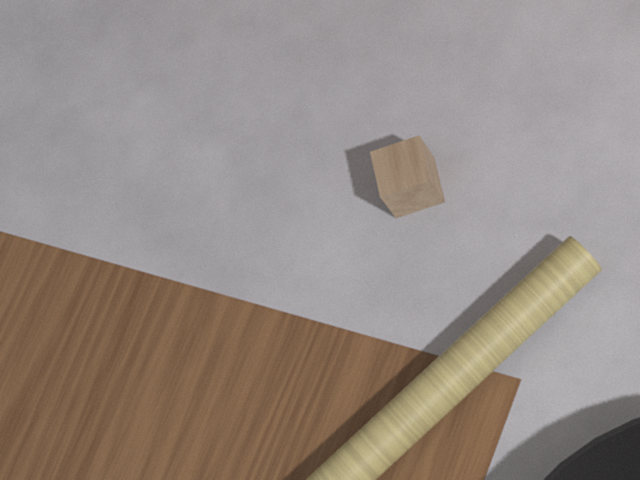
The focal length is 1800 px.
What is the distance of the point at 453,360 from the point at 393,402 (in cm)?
3.9

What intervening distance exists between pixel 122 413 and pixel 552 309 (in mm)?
256

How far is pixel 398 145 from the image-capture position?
1.001m

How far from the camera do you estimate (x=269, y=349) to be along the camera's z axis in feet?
3.317

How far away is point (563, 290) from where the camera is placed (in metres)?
0.942

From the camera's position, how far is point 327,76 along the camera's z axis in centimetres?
107.1

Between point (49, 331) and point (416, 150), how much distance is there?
248mm

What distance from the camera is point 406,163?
0.995 meters

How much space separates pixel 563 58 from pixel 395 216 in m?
0.131

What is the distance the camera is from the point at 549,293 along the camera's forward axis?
3.086ft

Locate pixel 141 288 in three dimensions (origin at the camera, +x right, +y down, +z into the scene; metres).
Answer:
(-0.105, 0.028, 1.056)

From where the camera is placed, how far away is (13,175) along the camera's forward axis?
3.683 feet

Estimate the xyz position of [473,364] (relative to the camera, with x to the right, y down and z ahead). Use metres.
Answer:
(0.080, 0.065, 0.940)

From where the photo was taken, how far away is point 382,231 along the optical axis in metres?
1.017

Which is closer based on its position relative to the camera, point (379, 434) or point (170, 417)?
point (379, 434)

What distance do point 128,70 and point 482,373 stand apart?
0.325m

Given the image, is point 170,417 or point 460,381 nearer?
point 460,381

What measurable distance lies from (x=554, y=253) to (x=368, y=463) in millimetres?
147

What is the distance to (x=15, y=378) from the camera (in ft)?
3.483

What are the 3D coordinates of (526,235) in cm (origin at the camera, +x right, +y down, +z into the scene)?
(11.3, -0.2, 98.5)
